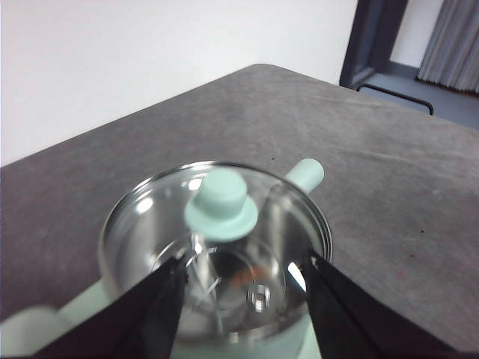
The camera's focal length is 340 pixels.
Q: How far is the lid at (243, 224) beyond where the jaws currently end, along the gripper axis? Tell me briefly.
A: About 0.096 m, forward only.
